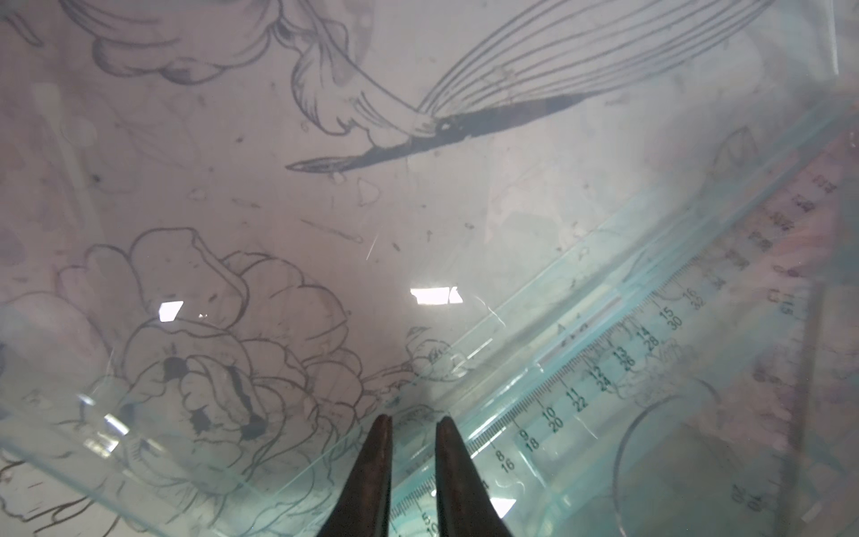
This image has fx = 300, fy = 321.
Please say distance from gripper finger tip until the ruler at (574, 382).
1) 56 mm
2) 38 mm
Answer: 1
